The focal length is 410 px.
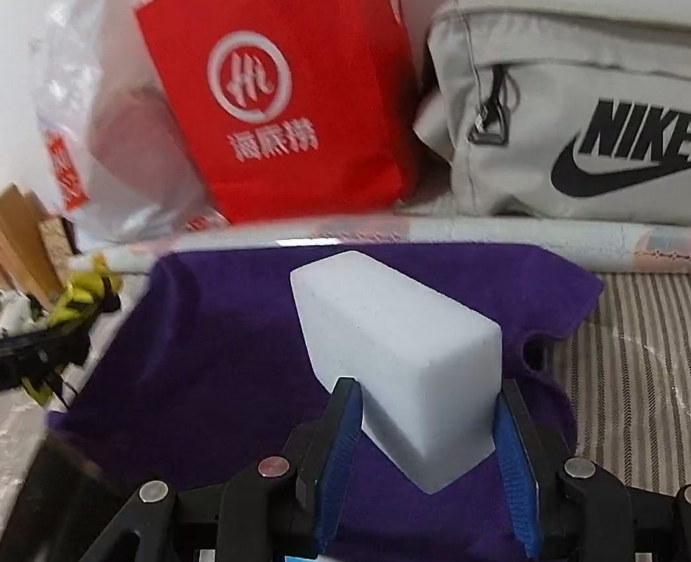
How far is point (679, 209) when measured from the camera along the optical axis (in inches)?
8.43

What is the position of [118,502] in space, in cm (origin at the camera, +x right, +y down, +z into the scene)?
(-14.8, 13.1, 19.6)

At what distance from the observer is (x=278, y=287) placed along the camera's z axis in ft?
1.064

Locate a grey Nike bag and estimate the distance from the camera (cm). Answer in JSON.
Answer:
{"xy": [617, 127], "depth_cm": 21.7}

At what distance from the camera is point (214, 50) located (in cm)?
31.3

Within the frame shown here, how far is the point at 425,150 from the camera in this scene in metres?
0.381

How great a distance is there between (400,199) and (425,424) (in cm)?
30.2

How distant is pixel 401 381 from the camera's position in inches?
3.71

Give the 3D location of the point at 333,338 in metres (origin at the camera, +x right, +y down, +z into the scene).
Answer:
(-0.004, 0.018, 0.128)

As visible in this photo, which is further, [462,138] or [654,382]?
[462,138]

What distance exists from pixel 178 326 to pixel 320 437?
28.8 cm

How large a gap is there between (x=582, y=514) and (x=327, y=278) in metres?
0.104

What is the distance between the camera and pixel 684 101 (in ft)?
0.615

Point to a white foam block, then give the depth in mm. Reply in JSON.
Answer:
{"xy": [399, 352], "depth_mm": 94}

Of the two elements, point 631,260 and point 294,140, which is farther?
point 294,140

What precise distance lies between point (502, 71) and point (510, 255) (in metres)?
0.139

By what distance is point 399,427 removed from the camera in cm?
10.5

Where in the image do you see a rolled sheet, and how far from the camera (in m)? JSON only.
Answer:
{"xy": [684, 246], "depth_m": 0.208}

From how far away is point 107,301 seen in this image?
247 millimetres

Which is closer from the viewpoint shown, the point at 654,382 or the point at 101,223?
the point at 654,382
